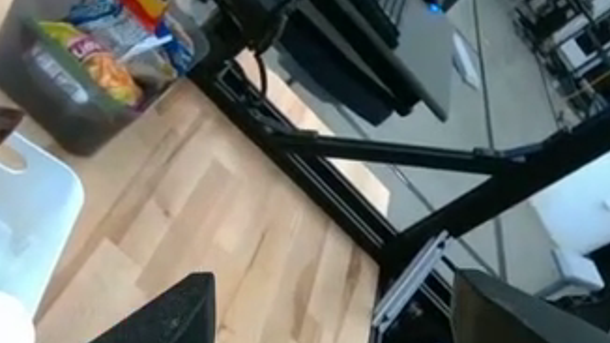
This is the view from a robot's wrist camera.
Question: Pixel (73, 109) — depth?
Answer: Approximately 50.5 centimetres.

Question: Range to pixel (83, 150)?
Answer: Approximately 53.6 centimetres.

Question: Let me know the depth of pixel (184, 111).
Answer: Approximately 69.4 centimetres.

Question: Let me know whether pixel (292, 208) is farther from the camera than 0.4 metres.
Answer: Yes.

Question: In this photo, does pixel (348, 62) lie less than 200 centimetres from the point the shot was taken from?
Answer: Yes.

